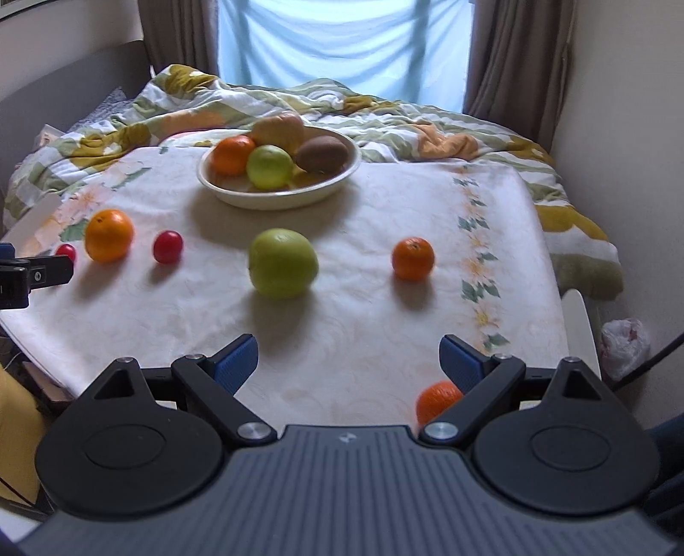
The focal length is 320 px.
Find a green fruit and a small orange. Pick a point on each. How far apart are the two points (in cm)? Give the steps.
Green fruit: pixel (283, 261), depth ≈ 22.2 cm
Small orange: pixel (107, 236), depth ≈ 24.3 cm
Offset across the image ≈ 18.7 cm
Depth offset = 24.3 - 22.2 = 2.1 cm
Total distance = √(offset across the image² + depth offset²) = √(18.7² + 2.1²) = 18.8 cm
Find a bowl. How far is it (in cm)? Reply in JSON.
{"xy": [243, 197], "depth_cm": 29.3}
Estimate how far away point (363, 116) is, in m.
1.065
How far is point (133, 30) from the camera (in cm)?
110.2
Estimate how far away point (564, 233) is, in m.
0.478
